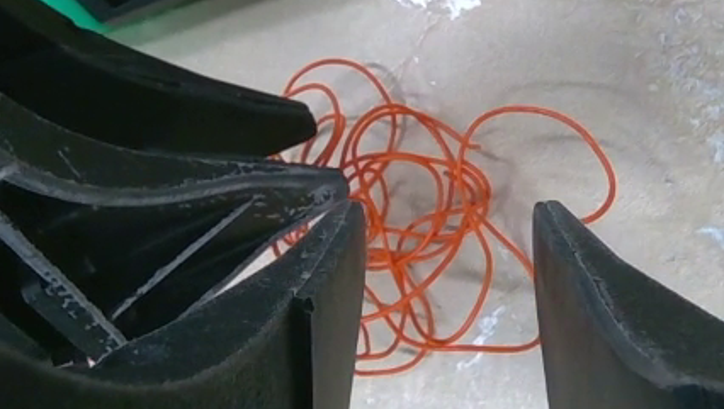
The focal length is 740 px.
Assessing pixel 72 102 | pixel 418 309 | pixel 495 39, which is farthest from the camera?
pixel 418 309

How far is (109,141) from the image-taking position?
220 millimetres

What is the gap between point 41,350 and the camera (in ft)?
0.647

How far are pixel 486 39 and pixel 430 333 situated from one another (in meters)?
0.113

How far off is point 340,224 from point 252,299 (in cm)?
3.3

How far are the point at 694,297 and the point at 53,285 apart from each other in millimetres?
183

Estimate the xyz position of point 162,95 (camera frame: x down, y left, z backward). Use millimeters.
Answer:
(-32, 56, -218)

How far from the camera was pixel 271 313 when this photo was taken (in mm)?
91

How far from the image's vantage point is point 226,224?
8.51 inches

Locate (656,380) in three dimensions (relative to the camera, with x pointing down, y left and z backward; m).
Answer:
(0.014, -0.024, -0.059)

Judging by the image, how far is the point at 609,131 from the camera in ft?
0.793

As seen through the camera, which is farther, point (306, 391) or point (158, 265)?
point (158, 265)

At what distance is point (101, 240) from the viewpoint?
0.644ft

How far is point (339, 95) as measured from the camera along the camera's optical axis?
30.4cm

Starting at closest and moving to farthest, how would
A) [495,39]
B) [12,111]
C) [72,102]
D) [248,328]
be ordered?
[248,328], [12,111], [72,102], [495,39]

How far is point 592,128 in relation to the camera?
0.245 meters

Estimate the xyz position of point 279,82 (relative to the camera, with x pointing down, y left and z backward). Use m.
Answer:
(-0.053, 0.035, -0.322)

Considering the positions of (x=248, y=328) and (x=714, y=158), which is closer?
(x=248, y=328)

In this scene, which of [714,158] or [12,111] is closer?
[12,111]

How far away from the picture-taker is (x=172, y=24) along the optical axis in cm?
35.7

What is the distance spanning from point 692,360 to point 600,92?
18.9cm

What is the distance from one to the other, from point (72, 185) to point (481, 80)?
154 mm

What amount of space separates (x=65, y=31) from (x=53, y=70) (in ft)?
0.038
